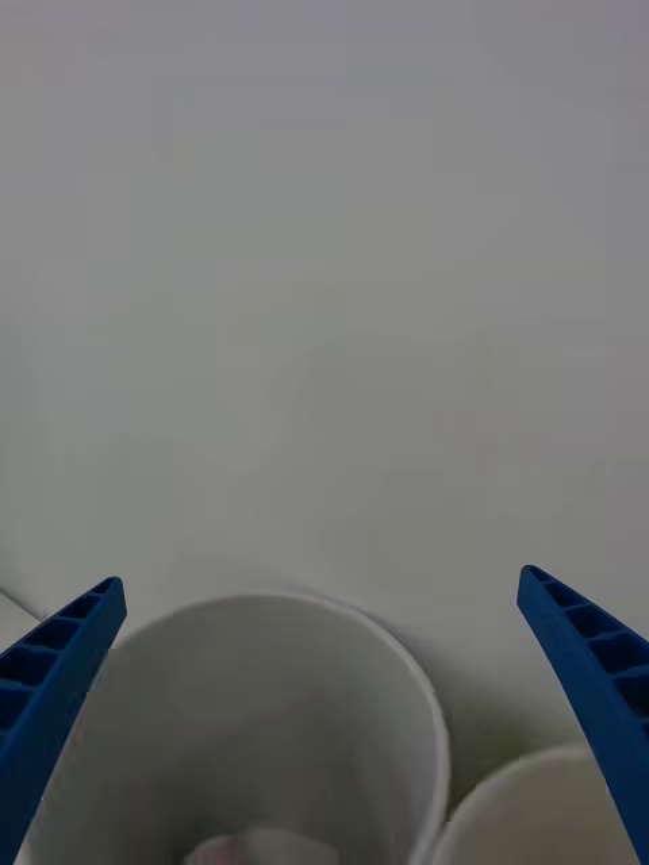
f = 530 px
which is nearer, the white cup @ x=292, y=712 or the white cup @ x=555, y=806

The closer one is the white cup @ x=555, y=806.

